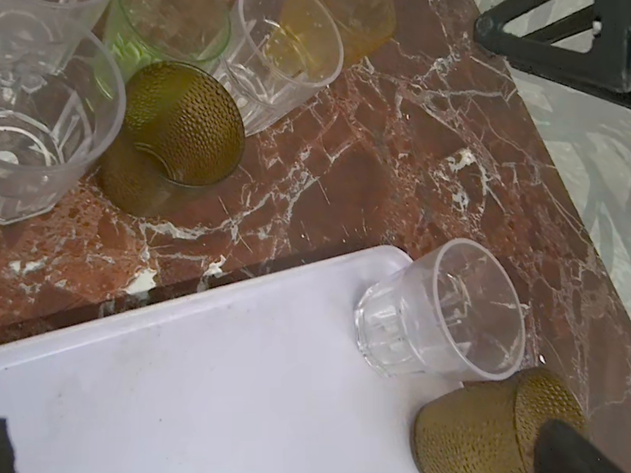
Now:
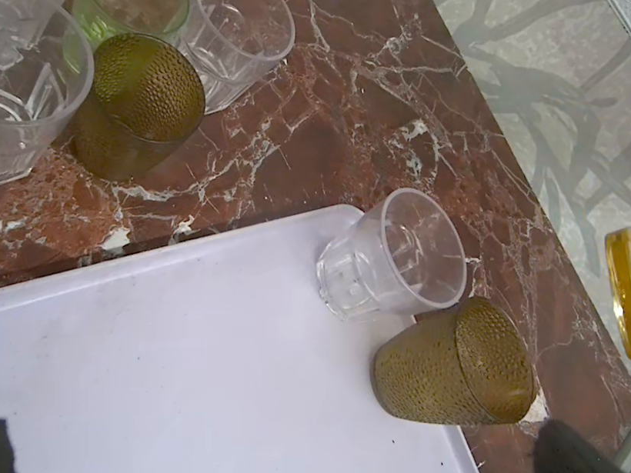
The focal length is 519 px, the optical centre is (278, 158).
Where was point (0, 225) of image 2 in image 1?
[18, 266]
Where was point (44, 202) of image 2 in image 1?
[66, 240]
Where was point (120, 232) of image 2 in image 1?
[146, 274]
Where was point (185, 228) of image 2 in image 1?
[215, 269]
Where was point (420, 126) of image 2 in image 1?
[467, 156]
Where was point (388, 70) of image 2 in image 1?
[435, 94]
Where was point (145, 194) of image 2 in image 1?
[175, 231]
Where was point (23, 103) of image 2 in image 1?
[49, 130]
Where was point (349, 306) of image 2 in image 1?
[390, 362]
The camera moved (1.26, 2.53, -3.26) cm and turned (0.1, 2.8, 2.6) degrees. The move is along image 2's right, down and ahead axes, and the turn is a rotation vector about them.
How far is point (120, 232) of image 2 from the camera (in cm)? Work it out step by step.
Same point in image 1: (146, 274)
Lens distortion: small, but non-square pixels can throw off triangulation
Estimated depth ≈ 35.1 cm
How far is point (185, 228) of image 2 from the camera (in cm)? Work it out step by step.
Same point in image 1: (215, 269)
Lens distortion: small, but non-square pixels can throw off triangulation
Estimated depth ≈ 37.9 cm
